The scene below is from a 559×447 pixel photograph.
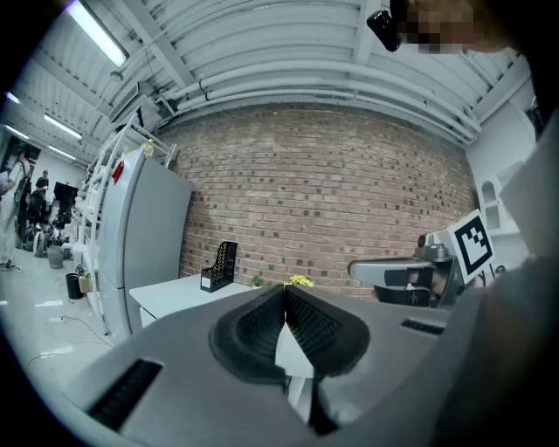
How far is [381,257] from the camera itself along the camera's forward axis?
806 millimetres

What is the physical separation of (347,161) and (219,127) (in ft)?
4.402

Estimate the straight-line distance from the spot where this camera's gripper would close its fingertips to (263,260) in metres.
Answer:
0.850

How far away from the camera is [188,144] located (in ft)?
3.973

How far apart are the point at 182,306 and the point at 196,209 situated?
83.2 centimetres

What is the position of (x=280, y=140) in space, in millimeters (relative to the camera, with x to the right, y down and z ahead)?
(-3, -714, 1046)

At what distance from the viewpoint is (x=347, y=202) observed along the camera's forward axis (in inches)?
35.38

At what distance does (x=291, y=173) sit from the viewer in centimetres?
98.6

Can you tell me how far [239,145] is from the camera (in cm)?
109.5

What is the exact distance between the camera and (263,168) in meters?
1.024

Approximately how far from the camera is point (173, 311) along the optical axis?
401 millimetres

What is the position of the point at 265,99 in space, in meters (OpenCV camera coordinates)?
(-0.172, -1.391, 1.168)

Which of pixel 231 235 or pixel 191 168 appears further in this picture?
pixel 191 168

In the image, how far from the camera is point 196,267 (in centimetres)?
97.7

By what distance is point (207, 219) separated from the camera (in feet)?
3.363

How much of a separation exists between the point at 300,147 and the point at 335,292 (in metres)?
1.149

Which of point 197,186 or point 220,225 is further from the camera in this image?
point 197,186

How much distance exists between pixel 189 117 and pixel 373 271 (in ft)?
7.704

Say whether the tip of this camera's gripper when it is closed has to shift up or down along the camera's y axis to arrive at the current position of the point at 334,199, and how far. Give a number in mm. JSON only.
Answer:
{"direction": "up", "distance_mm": 214}

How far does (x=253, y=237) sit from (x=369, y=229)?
84.5cm

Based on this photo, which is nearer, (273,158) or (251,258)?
(251,258)

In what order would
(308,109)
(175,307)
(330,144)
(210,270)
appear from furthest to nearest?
(308,109)
(330,144)
(210,270)
(175,307)

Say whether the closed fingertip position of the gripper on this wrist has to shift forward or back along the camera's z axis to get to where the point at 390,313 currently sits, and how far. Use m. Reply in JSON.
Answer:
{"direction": "back", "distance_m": 0.061}

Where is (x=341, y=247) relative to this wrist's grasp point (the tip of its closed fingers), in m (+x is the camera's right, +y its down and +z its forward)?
(0.408, 0.128, 0.751)

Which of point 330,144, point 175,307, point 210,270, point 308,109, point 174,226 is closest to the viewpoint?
point 175,307

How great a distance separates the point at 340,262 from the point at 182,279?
3.612ft

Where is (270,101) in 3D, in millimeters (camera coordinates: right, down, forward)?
(-119, -1324, 1152)
